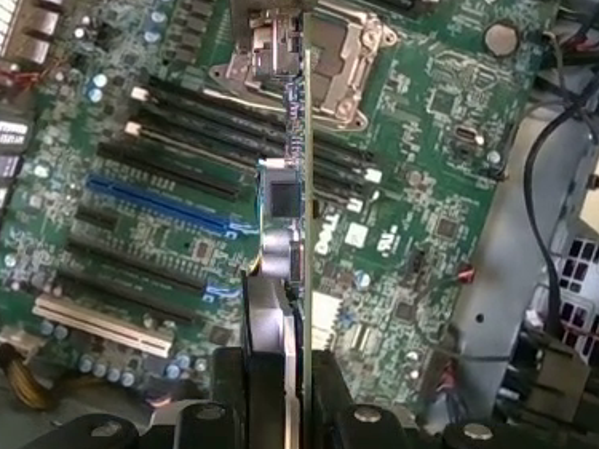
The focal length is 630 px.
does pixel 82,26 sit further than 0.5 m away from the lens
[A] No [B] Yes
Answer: [A] No
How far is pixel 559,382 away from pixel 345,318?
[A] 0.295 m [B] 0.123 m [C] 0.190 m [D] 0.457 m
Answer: [B] 0.123 m
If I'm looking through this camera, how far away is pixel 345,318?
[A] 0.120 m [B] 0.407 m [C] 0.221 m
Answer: [B] 0.407 m
